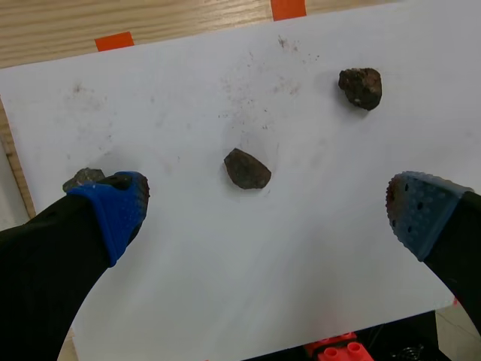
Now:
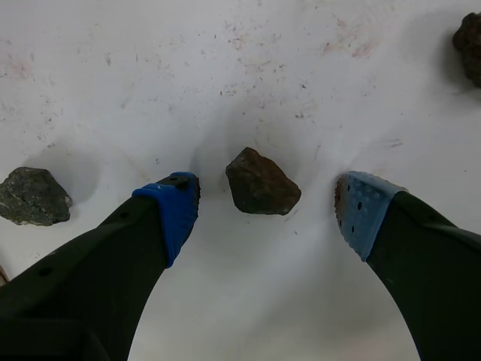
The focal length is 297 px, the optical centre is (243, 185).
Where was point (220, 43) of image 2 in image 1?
[218, 89]
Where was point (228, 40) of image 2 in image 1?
[222, 87]
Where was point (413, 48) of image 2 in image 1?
[320, 89]
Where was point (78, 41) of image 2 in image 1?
[136, 89]
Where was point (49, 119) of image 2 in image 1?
[109, 136]
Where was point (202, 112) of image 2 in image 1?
[208, 127]
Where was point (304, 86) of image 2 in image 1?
[265, 111]
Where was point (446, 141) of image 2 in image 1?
[349, 138]
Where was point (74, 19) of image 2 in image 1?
[135, 77]
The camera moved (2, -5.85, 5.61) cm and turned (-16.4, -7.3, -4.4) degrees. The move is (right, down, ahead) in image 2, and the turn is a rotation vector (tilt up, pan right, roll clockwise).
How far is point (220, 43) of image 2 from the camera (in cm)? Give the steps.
Match in image 1: (218, 89)
Lens distortion: small
Without the rotation = (218, 89) rotated by (16.4, 7.3, 4.4) degrees = (267, -18)
Disparity in y = -18 − 43 = -61 px
Pixels from centre = -18 − 185 = -203 px
Depth = (focal length × move down − pixels from centre × move ahead) / disparity = (297 × (-5.85) − (-203) × 5.61) / (-61) = (-1737.45 − (-1138.83)) / (-61) = -598.62 / (-61) = 9.8 cm
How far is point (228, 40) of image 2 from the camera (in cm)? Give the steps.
Match in image 1: (222, 87)
Lens distortion: small
Without the rotation = (222, 87) rotated by (16.4, 7.3, 4.4) degrees = (272, -21)
Disparity in y = -21 − 40 = -61 px
Pixels from centre = -21 − 185 = -206 px
Depth = (focal length × move down − pixels from centre × move ahead) / disparity = (297 × (-5.85) − (-206) × 5.61) / (-61) = (-1737.45 − (-1155.66)) / (-61) = -581.79 / (-61) = 9.5 cm
